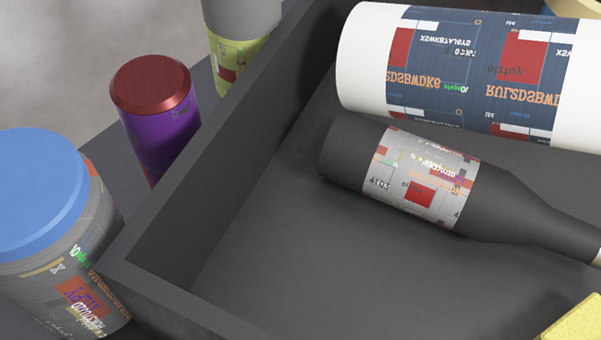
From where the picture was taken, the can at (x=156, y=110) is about 320 mm away.
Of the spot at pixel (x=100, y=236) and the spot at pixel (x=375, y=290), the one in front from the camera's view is the spot at pixel (x=100, y=236).
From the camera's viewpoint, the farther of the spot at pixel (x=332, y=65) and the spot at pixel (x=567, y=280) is the spot at pixel (x=332, y=65).
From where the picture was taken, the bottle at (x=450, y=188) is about 378 mm away.
